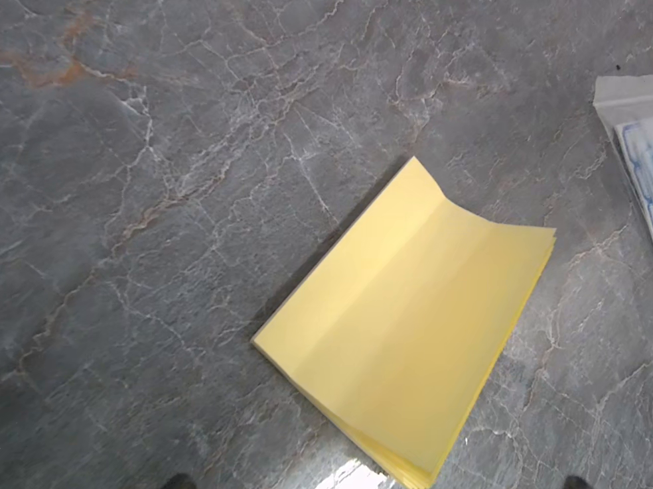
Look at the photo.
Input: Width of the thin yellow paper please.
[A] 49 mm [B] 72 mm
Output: B
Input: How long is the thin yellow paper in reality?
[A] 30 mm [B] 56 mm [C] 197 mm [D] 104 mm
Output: D
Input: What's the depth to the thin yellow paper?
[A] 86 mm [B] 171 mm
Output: B
